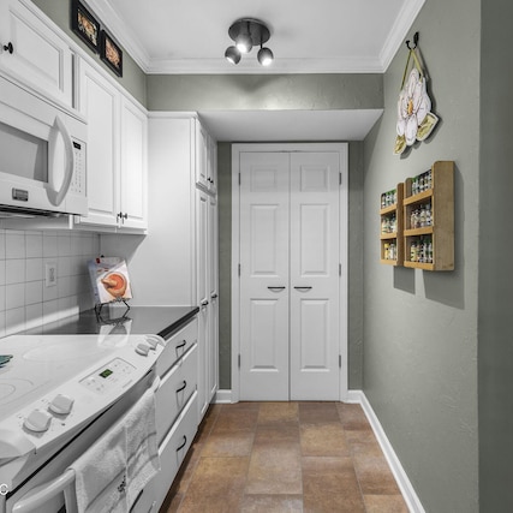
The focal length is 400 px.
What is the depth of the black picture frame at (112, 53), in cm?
216.2
